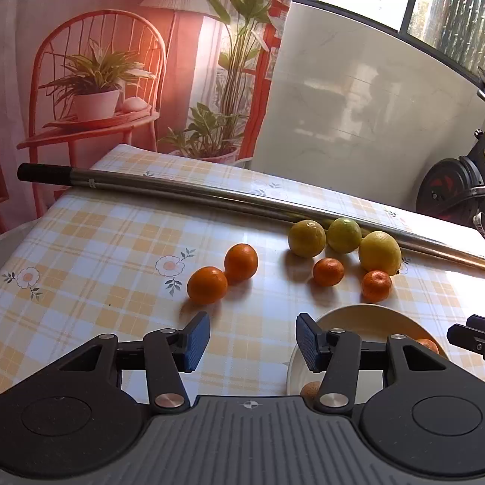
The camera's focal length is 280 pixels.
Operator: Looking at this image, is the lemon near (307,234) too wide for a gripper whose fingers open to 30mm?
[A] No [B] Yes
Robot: [B]
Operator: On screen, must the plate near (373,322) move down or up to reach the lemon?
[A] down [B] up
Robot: [B]
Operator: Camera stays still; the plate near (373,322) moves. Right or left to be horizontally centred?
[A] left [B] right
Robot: [A]
